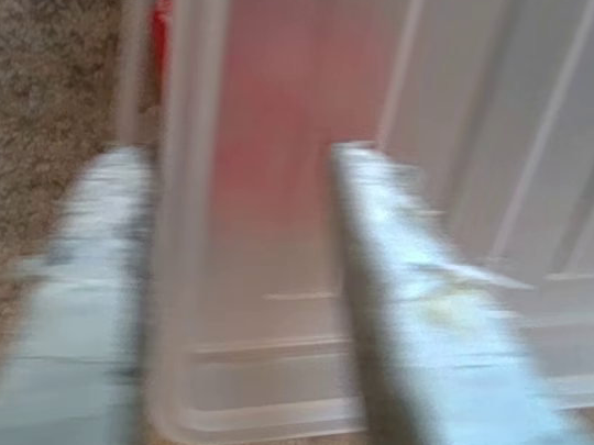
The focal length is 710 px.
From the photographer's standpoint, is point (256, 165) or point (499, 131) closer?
point (256, 165)

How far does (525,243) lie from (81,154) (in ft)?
0.553

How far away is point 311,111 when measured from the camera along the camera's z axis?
21.1 cm

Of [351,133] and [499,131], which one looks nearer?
[351,133]

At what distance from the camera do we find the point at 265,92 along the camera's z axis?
20.1 cm

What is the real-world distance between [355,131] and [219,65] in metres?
0.052

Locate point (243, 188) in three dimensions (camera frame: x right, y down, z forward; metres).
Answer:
(-0.017, -0.010, 0.215)

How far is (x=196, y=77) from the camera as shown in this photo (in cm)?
19.0

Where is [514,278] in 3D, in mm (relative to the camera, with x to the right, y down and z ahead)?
(80, 21, 285)

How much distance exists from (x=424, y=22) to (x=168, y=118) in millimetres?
78

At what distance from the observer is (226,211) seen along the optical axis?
0.710 feet

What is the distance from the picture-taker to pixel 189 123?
0.645ft

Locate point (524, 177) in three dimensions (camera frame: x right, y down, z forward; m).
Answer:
(0.077, -0.016, 0.261)

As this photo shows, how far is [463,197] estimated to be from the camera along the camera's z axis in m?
0.254

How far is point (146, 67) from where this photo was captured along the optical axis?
0.189m

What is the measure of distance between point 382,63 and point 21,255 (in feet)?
0.416

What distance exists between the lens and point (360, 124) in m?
0.221

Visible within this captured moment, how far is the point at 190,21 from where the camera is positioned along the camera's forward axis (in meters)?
0.182

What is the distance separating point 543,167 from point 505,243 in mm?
32

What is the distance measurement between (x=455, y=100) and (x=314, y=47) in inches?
2.17
